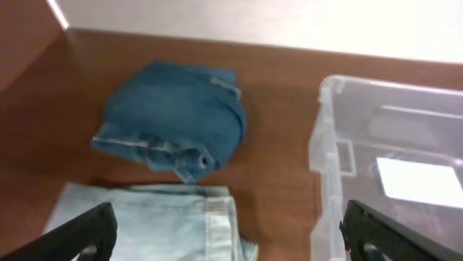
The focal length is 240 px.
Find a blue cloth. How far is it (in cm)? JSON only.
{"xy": [172, 127], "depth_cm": 35.7}
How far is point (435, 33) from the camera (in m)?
0.52
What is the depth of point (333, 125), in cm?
28.6
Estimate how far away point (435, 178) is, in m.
0.39
